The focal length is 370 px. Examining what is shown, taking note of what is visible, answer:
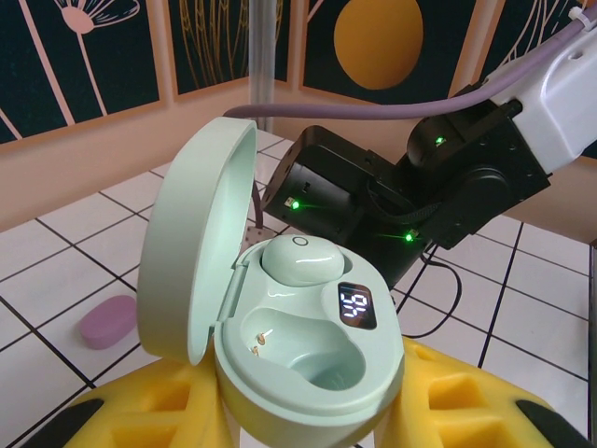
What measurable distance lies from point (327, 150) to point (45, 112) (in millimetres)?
475

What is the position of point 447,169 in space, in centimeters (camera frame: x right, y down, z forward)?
(9.0, -3.4, 21.9)

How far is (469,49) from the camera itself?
0.62m

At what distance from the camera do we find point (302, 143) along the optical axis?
242 millimetres

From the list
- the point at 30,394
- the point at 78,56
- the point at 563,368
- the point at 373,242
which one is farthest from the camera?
the point at 78,56

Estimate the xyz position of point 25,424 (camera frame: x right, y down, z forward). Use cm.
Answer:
(-22.9, 16.7, 30.9)

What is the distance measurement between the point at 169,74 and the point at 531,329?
2.226 feet

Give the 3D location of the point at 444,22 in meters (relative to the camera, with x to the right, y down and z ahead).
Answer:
(0.251, -0.345, 0.620)

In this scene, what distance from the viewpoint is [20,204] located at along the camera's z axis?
52.3cm

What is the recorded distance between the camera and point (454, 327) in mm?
427

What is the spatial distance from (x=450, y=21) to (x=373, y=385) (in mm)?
706

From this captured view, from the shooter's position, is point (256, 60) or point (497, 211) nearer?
point (497, 211)

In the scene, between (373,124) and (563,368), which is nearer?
(563,368)

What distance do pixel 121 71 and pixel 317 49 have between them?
1.276 feet

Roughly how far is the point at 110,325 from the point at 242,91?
0.63 m

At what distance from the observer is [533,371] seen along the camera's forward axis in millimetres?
385

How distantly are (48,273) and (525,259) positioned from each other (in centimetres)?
65.1

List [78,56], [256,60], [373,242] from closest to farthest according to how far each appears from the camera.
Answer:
[373,242], [78,56], [256,60]

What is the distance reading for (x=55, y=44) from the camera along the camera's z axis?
0.49 meters

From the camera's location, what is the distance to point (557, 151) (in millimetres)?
208

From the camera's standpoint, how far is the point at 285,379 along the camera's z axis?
66 millimetres

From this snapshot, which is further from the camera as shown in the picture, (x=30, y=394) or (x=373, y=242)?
(x=30, y=394)

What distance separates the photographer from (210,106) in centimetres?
76.8
